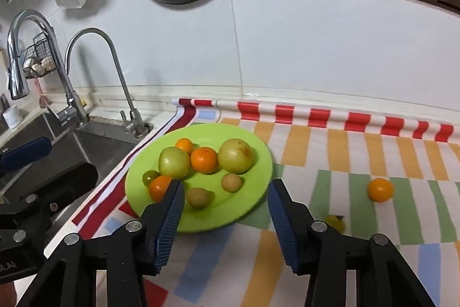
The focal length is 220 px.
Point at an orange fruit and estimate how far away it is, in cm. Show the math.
Location: (203, 157)
Edge pixels: (190, 161), (217, 159)
Size in the image = √((217 − 190)² + (161 − 159)²) = 27 px
True size ≈ 3.9 cm
Depth = focal length × true size / size in the image = 220 × 3.9 / 27 = 31.8 cm
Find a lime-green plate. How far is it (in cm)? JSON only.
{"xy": [227, 207], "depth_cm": 25.6}
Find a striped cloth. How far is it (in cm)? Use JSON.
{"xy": [227, 286], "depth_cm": 18.2}
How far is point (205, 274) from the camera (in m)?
0.20
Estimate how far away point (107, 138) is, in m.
0.49
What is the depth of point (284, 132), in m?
0.39
